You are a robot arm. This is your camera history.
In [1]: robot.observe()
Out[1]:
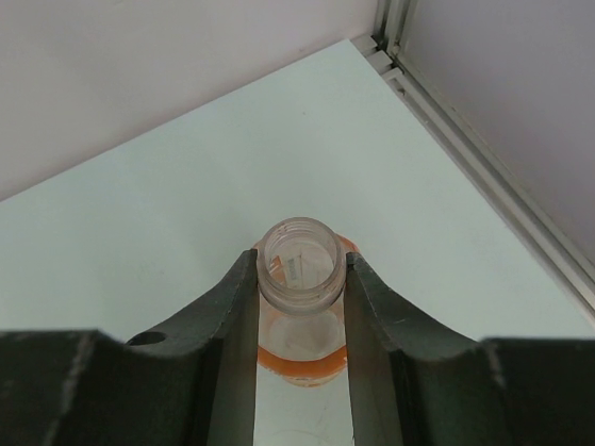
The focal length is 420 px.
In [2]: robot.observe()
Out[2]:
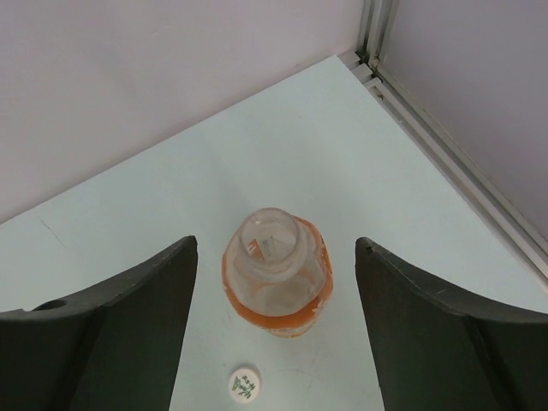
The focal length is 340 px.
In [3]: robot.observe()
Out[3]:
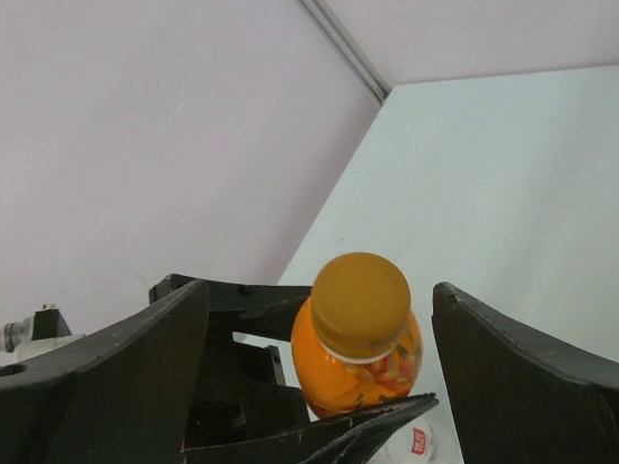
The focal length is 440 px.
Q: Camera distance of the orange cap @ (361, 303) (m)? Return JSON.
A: {"estimate_m": 0.166}
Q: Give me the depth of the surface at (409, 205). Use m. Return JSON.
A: {"estimate_m": 0.750}
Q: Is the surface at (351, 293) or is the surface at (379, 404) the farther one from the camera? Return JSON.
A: {"estimate": "surface at (379, 404)"}
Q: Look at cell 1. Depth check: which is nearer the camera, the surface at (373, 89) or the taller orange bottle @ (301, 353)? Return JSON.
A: {"estimate": "taller orange bottle @ (301, 353)"}
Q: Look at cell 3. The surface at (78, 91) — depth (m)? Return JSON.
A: {"estimate_m": 0.670}
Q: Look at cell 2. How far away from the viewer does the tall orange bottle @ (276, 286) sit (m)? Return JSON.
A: {"estimate_m": 0.163}
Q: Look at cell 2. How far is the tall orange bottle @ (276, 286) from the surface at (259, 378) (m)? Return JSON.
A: {"estimate_m": 0.191}
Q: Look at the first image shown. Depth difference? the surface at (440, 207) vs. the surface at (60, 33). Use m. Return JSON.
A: {"estimate_m": 0.073}
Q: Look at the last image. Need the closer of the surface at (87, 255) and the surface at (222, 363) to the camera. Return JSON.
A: {"estimate": "surface at (222, 363)"}
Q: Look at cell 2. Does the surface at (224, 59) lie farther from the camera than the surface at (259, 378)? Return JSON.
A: {"estimate": true}
